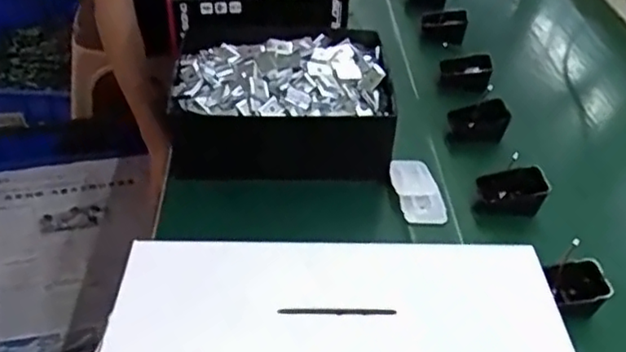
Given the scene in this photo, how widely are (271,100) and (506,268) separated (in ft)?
1.394

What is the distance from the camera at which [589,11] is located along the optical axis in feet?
4.048

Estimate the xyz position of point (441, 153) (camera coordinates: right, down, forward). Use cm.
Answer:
(15.9, -2.8, 79.9)

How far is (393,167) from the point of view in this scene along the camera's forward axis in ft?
2.291

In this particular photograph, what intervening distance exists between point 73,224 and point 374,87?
669 mm

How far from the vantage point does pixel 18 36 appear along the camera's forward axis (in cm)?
192.1

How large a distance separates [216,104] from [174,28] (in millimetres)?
197

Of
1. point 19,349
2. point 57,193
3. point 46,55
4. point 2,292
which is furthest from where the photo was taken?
point 46,55

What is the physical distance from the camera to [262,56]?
2.415ft

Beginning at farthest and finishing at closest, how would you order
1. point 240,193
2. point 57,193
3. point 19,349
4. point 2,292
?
point 57,193, point 2,292, point 19,349, point 240,193

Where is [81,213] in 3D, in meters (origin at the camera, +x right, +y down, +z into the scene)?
(-0.417, 0.068, 1.163)

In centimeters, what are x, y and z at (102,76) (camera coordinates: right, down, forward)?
(-46.9, -22.2, 143.4)

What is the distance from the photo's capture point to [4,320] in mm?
1007

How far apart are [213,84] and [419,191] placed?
0.811 feet

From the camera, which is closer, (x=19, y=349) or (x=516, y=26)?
(x=19, y=349)

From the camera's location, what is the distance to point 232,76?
0.701 meters

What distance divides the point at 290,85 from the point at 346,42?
4.40 inches

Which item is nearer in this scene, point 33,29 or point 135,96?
point 135,96

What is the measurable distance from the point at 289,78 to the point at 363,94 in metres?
0.082

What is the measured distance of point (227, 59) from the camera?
0.726 meters

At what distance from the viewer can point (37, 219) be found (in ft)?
3.568

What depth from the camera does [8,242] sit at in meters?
1.071

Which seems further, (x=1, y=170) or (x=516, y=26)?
(x=516, y=26)
